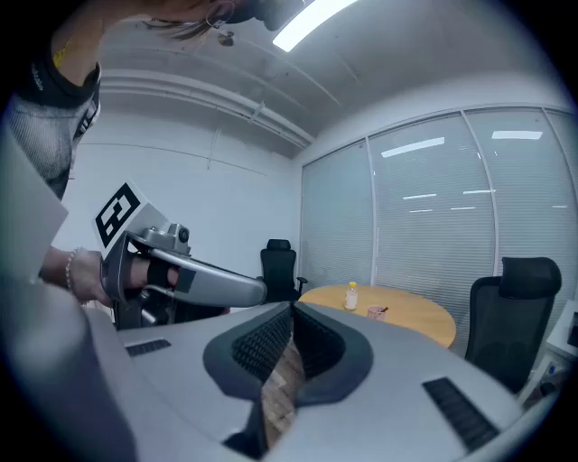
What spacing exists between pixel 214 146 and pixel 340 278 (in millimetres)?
2474

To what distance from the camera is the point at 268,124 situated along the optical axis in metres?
1.643

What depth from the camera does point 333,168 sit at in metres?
1.755

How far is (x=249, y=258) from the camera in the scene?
1.911 m

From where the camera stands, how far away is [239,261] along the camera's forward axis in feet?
5.998

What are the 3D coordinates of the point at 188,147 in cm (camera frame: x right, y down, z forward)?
(-138.7, -114.6, 142.0)

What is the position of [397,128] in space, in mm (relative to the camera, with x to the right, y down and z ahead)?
(1185, -1142, 1054)

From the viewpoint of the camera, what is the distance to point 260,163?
2046 millimetres

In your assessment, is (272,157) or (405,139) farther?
(272,157)

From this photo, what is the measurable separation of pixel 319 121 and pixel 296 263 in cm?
250.5

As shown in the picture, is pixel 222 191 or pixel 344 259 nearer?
pixel 344 259

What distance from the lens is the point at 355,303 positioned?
733 mm

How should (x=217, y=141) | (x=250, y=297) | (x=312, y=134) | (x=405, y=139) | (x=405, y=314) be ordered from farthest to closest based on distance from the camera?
(x=312, y=134) > (x=217, y=141) > (x=405, y=139) > (x=405, y=314) > (x=250, y=297)

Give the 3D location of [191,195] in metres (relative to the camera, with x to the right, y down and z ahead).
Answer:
(-1.267, -0.465, 1.483)

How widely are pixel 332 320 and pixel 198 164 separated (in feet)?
7.028

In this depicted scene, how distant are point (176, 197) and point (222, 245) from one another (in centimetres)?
86.7

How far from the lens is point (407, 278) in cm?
98.4

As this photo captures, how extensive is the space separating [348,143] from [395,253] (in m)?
1.447

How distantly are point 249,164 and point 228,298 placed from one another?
86.89 inches

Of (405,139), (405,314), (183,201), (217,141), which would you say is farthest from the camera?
(217,141)

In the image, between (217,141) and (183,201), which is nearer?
(183,201)

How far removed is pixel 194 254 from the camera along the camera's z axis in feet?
4.910

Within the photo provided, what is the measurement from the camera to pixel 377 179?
1277mm
